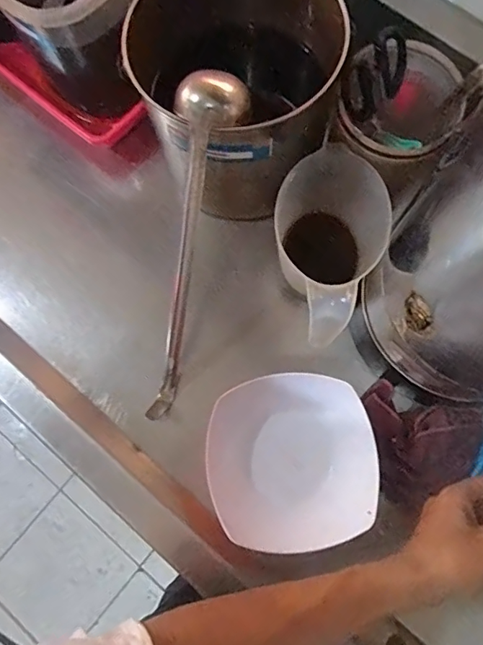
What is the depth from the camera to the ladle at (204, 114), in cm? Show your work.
Edge pixels: (235, 75), (146, 418)
True size across the view ≈ 36.4 cm
Size in the image = sqrt((235 - 146)^2 + (418 - 75)^2) = 354 px
Focal length ≈ 490 px
Distance = focal length * true size / size in the image = 490 * 36.4 / 354 = 50.4 cm
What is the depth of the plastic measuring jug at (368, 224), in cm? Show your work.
Edge pixels: (386, 187), (308, 340)
True size across the view ≈ 18.6 cm
Size in the image = sqrt((386 - 308)^2 + (340 - 187)^2) = 172 px
Distance = focal length * true size / size in the image = 490 * 18.6 / 172 = 53.0 cm
